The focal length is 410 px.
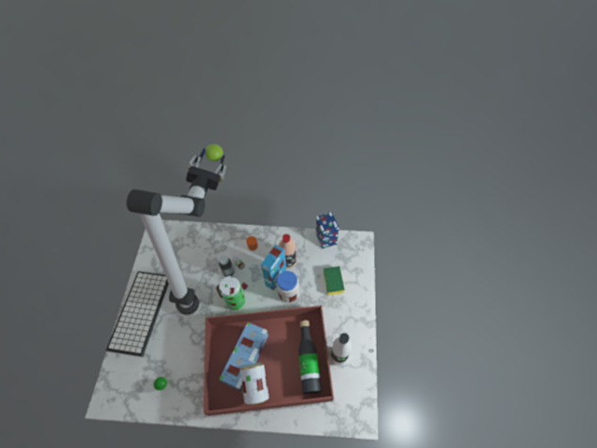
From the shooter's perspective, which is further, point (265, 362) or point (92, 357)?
point (92, 357)

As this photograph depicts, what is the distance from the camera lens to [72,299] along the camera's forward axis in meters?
2.240

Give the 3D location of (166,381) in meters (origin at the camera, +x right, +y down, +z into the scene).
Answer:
(-0.429, 0.512, 1.334)

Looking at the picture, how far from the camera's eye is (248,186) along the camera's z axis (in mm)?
2612

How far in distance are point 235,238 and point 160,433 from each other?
3.331 feet

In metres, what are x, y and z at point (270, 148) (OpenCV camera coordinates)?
(-0.185, -0.513, 2.773)

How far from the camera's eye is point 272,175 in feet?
8.713

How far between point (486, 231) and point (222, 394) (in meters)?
1.815

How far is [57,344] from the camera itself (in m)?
2.112

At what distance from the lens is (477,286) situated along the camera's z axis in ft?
7.296

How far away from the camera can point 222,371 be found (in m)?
1.368

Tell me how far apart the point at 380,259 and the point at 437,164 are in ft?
2.736

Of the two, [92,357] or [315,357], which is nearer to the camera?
[315,357]

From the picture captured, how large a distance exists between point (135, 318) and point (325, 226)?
2.472ft

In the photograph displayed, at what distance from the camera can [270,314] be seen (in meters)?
1.413

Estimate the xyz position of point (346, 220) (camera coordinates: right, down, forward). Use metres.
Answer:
(0.295, -0.021, 2.462)

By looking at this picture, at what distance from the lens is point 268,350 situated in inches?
55.08

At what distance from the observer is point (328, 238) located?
1.542m

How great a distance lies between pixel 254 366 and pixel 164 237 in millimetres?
475

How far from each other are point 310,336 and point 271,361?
155 millimetres
